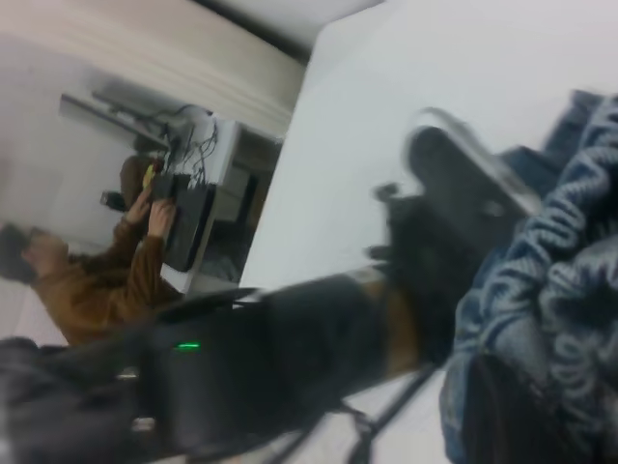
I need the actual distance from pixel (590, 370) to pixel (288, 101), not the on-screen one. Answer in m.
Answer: I'd say 1.071 m.
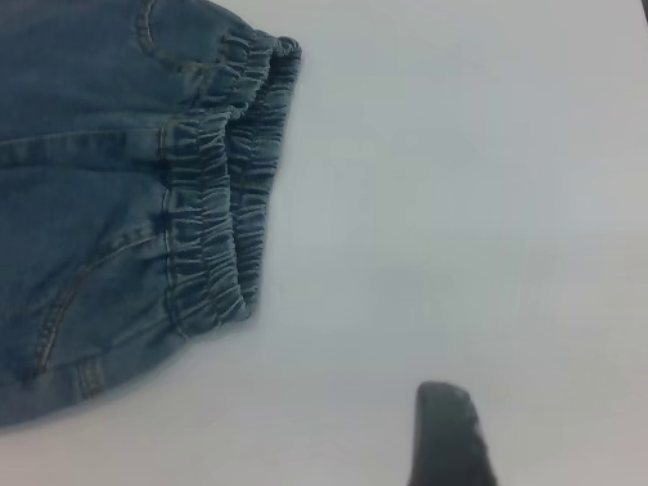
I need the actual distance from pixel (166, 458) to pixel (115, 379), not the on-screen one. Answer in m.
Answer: I'd say 0.056 m.
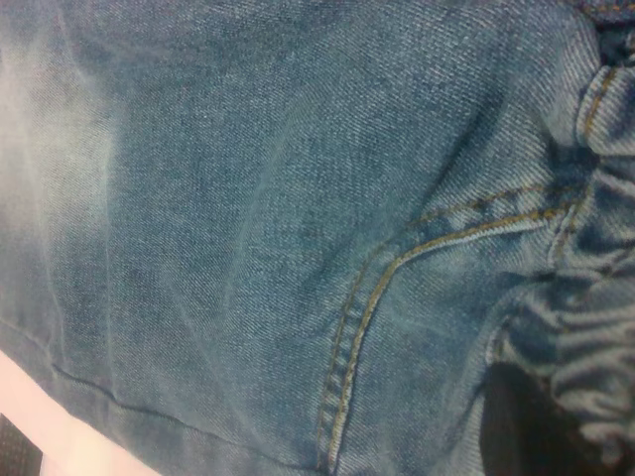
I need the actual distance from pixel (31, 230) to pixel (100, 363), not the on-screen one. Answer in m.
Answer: I'd say 0.096 m.
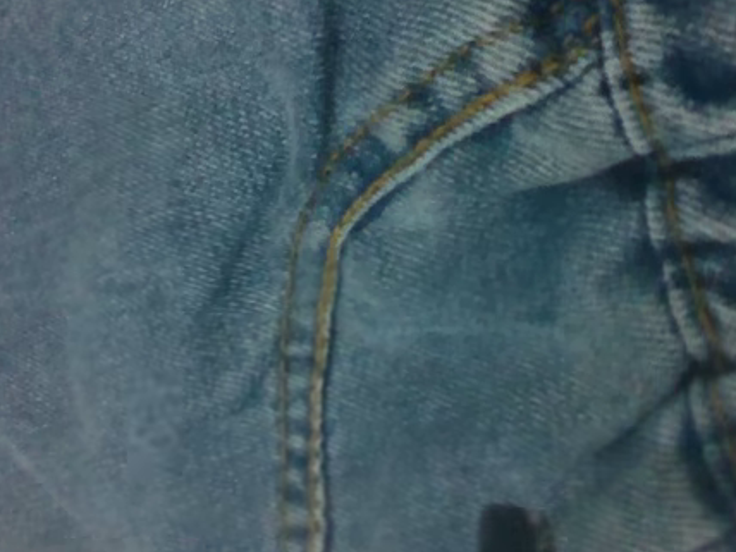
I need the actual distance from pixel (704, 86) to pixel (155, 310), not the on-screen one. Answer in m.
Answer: I'd say 0.115 m.
